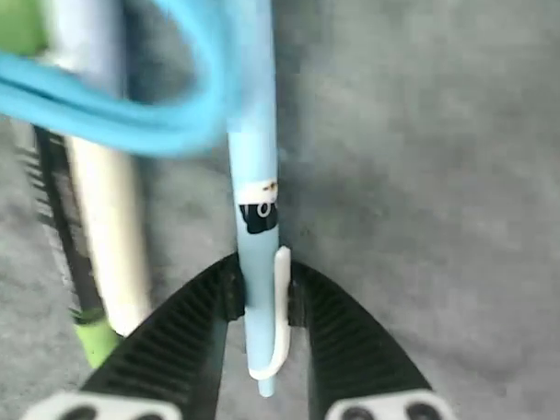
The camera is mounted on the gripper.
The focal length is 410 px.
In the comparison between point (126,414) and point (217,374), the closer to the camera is point (126,414).
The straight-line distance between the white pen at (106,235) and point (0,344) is 7.6 cm.
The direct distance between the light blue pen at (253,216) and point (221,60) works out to 4.1 cm.
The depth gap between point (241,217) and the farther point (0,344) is 3.9 cm.
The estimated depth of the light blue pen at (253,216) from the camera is 11.3 cm.
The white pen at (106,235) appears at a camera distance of 11.7 cm.
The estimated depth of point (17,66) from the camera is 9.6 cm.
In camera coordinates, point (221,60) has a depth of 9.3 cm.
